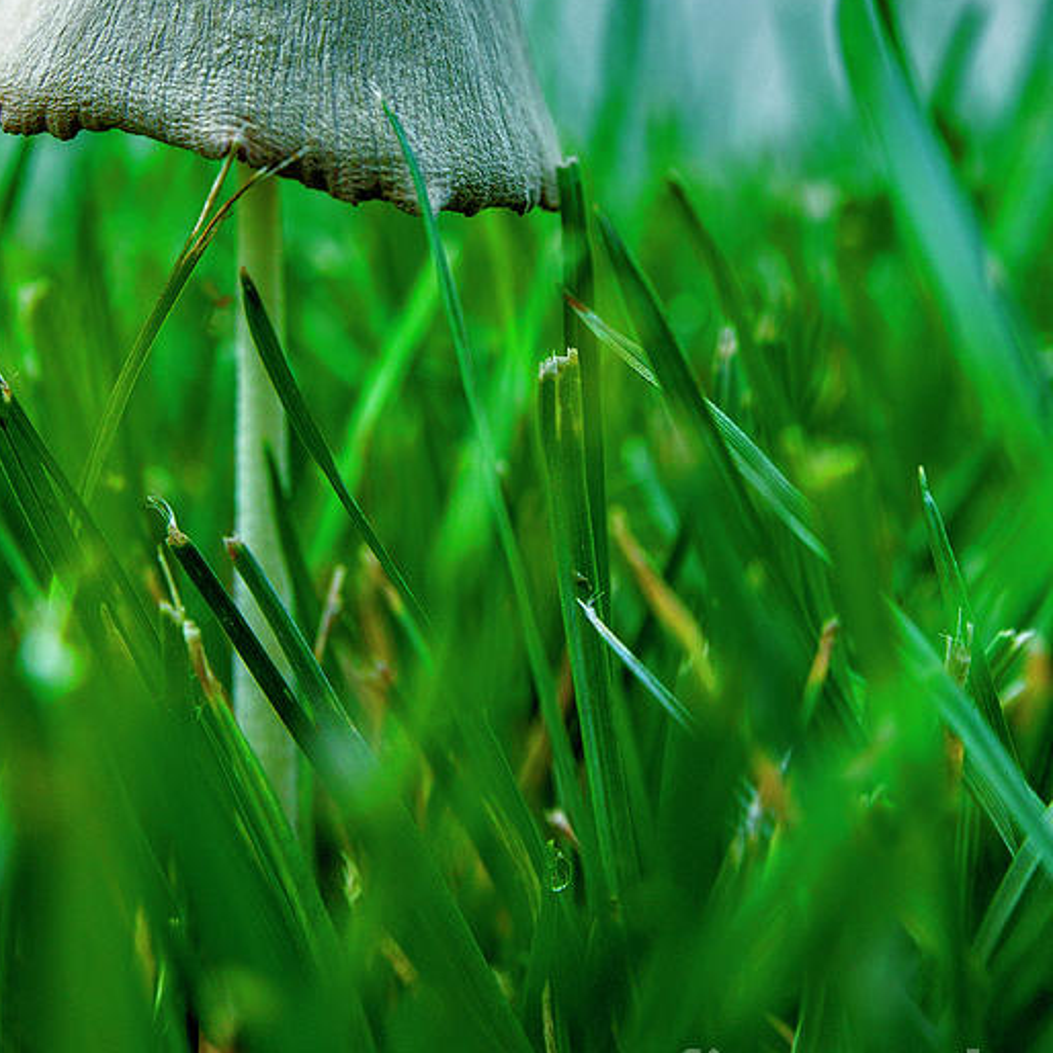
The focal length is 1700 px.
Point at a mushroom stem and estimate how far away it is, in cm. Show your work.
Location: (259, 484)
Opposite edges: (259, 183), (296, 822)
Size in the image = sqrt((296 - 259)^2 + (822 - 183)^2) = 640 px
True size ≈ 3.0 cm
Depth = focal length * true size / size in the image = 1700 * 3.0 / 640 = 8.0 cm
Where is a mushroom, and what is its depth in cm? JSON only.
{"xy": [271, 17], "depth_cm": 7.1}
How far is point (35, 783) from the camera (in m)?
0.048
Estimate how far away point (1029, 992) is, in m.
0.059
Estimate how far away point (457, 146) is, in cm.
7.2
